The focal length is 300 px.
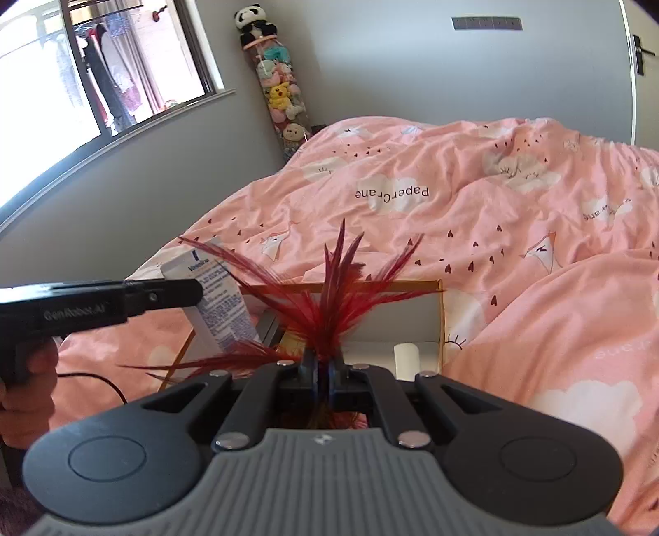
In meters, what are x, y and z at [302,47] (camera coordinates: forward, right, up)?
(1.812, -0.158, 1.692)

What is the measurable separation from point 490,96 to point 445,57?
14.75 inches

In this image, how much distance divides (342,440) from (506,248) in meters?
0.507

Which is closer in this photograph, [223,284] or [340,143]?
[223,284]

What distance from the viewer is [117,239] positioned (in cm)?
132.7

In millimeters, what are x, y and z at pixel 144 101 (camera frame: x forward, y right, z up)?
(1862, -1432, 1407)

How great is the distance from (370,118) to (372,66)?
0.892m

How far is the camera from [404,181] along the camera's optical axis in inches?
26.23

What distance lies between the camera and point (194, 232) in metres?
0.755

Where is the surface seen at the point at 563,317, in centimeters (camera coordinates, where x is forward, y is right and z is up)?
(28.1, 28.1, -4.7)

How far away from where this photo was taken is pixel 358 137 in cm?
107.2

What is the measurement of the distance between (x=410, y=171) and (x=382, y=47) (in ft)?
5.206

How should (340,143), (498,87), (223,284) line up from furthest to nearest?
(498,87) → (340,143) → (223,284)

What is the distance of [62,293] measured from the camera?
0.102 meters

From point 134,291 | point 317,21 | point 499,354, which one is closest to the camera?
point 134,291

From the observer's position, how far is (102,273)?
1.277 m

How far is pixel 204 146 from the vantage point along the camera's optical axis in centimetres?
171.0

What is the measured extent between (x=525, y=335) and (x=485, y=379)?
7.3 centimetres

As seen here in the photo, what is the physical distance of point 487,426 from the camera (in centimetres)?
5.7

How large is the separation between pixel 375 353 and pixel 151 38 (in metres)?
2.836

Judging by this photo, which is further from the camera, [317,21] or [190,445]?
[317,21]

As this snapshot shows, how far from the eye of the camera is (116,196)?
4.214 feet
